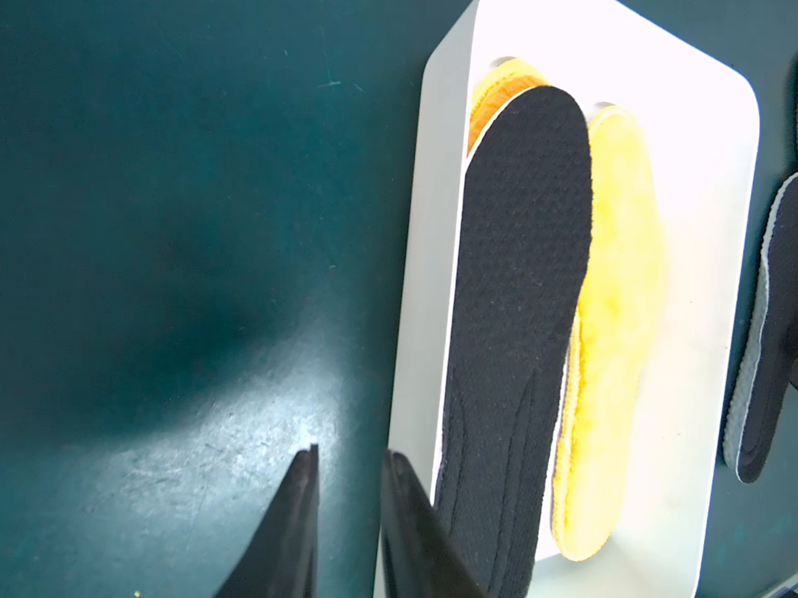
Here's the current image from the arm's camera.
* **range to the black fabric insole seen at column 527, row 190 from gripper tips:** 12 cm
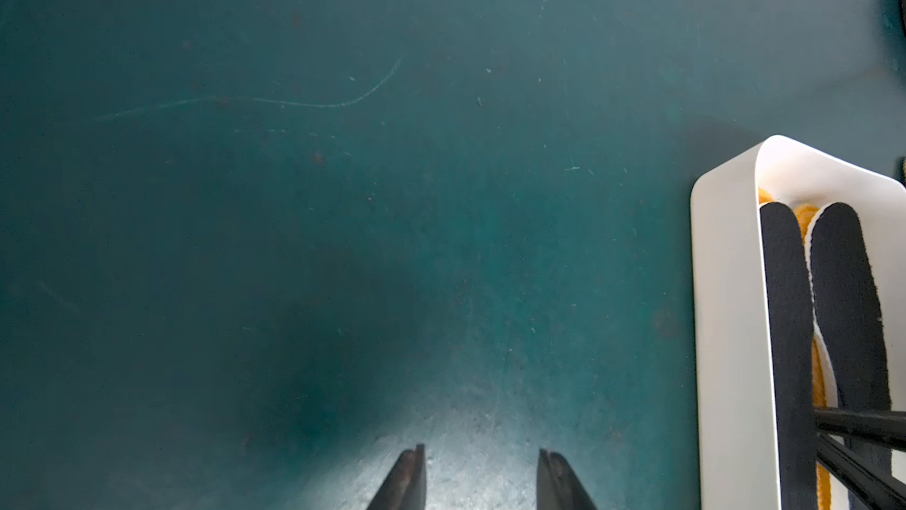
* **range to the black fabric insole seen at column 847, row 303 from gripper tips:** 26 cm
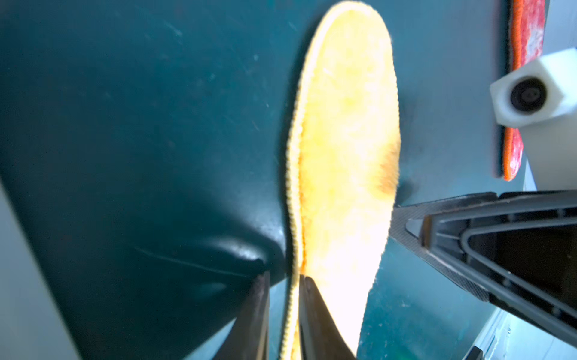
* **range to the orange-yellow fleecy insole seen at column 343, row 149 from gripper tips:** 7 cm
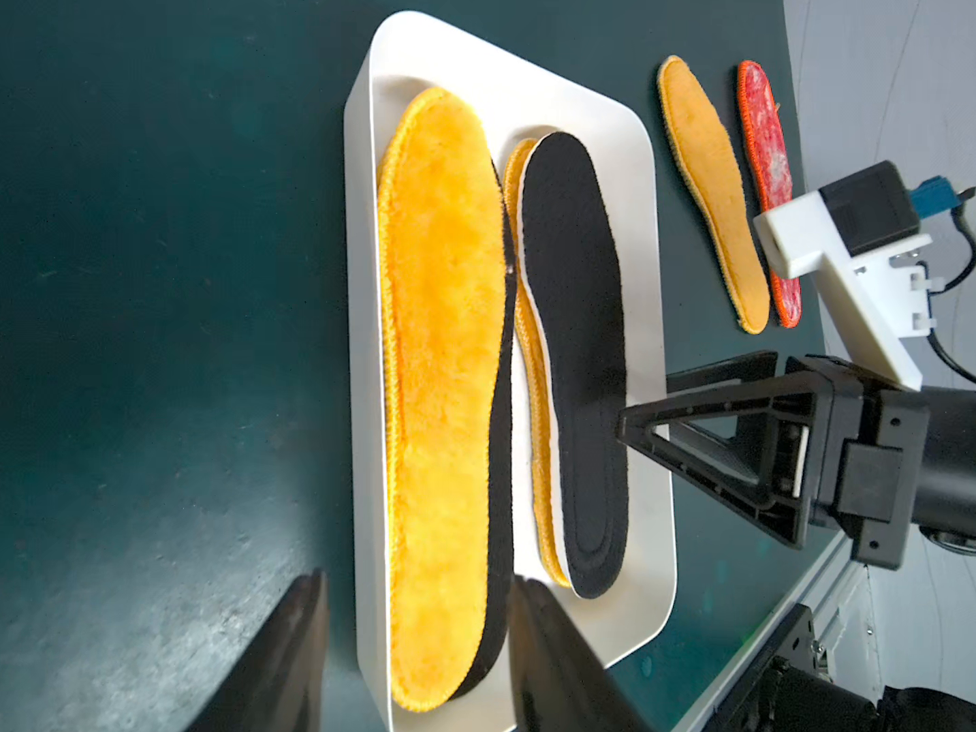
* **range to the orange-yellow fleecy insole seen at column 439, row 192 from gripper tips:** 15 cm
